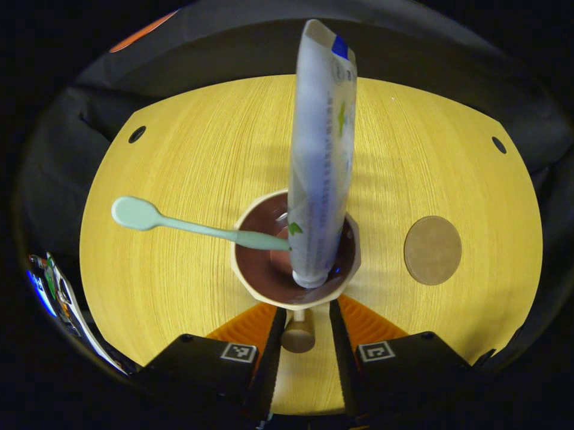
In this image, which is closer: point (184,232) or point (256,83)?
Point (184,232).
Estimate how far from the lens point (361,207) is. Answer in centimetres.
~22.5 centimetres.
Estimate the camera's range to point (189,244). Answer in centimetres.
~23.6 centimetres.
